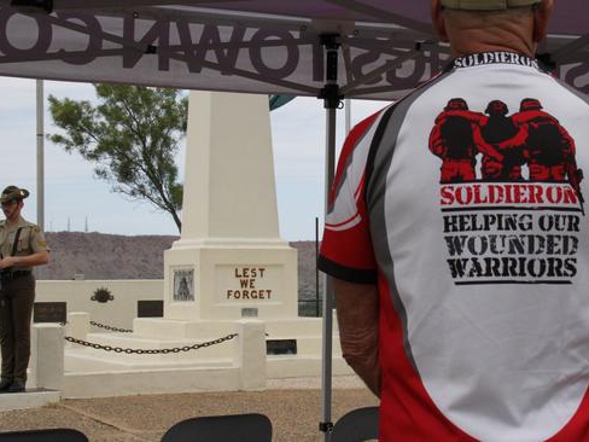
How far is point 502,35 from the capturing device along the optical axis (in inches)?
76.0

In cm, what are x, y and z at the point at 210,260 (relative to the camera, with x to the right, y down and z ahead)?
(-132, 62, 1793)

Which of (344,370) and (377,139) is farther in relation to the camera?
(344,370)

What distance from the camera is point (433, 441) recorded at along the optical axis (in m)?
1.81

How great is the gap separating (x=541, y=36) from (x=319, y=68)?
14.6 feet

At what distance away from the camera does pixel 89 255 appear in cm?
5174

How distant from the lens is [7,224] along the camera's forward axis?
11.2 m

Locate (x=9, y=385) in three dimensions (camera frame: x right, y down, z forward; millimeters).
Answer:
(-3057, 1765, 12297)

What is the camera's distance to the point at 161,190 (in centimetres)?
3730

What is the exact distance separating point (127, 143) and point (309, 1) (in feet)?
103

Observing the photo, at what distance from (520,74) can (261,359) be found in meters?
13.4

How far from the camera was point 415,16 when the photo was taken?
621cm

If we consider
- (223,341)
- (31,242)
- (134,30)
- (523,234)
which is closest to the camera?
(523,234)

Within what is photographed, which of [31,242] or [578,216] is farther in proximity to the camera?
[31,242]

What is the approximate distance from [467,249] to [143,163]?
35819 millimetres

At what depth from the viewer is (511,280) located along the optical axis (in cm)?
180

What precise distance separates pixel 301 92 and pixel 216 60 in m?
0.53

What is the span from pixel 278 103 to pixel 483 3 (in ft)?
65.5

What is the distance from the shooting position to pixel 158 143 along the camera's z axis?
1465 inches

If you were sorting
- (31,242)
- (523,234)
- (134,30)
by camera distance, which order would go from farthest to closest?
(31,242)
(134,30)
(523,234)

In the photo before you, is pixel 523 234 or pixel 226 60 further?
pixel 226 60

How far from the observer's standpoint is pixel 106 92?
3597cm

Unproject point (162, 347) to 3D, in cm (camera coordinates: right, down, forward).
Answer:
(-198, 189, 1712)
